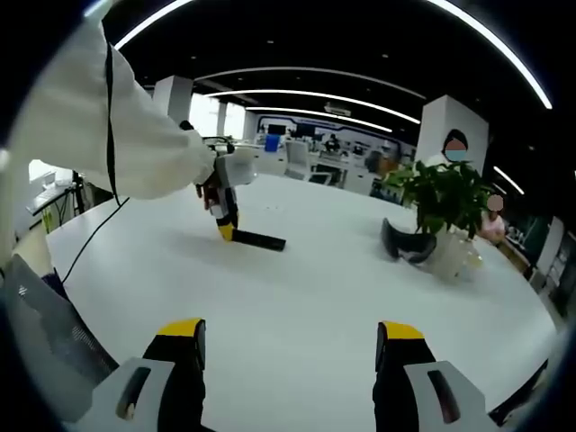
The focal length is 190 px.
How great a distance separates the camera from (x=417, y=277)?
0.385m

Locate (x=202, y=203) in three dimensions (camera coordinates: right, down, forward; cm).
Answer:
(-30.1, -9.8, 60.8)

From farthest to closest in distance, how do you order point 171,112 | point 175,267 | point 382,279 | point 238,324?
point 171,112 → point 382,279 → point 175,267 → point 238,324

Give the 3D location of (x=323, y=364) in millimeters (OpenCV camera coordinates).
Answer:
(44, 169, 196)

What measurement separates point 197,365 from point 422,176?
24.82 inches

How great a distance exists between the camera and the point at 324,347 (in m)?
0.221

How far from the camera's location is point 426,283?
0.368 m

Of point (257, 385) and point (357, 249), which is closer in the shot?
point (257, 385)

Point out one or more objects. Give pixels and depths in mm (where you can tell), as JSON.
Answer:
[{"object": "remote", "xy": [259, 240], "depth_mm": 430}, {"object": "white sleeve", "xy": [139, 144]}]

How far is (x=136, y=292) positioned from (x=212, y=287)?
0.473ft

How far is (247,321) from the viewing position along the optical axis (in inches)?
9.67

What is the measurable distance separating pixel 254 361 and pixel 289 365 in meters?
0.043

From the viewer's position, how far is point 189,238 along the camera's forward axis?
41.1cm

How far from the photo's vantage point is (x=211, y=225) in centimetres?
48.3

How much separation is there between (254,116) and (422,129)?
4656 mm

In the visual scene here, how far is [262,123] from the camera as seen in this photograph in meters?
5.010

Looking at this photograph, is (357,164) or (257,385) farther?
(357,164)

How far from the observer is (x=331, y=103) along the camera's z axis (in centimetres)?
435.0
